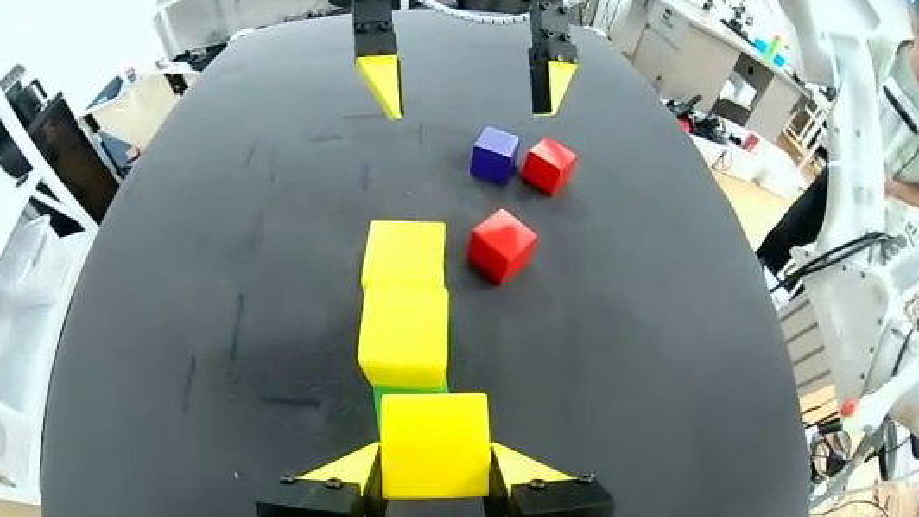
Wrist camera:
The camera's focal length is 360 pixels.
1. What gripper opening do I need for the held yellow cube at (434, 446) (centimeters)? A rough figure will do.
Maybe 3 cm.
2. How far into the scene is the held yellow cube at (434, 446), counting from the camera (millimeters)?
99 mm from the camera.
